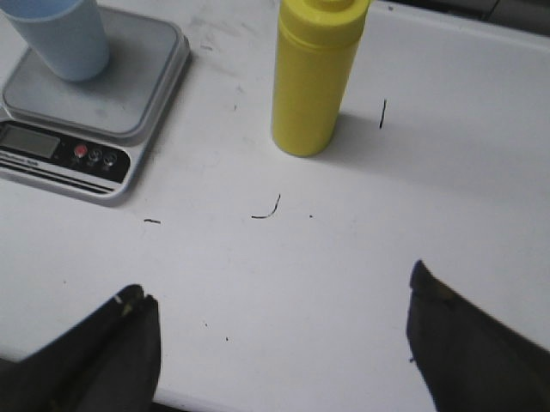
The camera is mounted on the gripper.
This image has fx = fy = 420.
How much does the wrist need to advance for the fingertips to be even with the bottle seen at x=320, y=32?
That'd be 20.3cm.
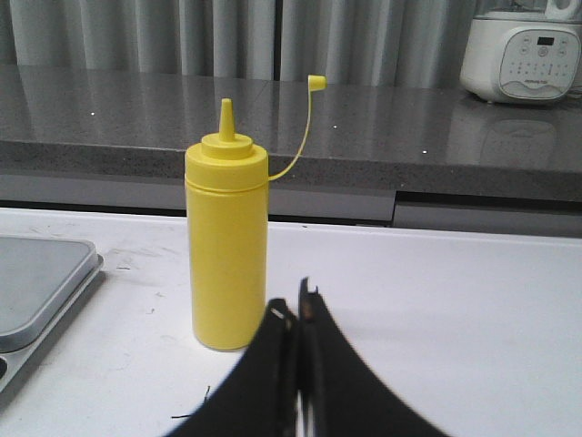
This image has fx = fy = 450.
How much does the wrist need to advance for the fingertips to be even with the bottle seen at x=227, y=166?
That'd be 20.4cm.
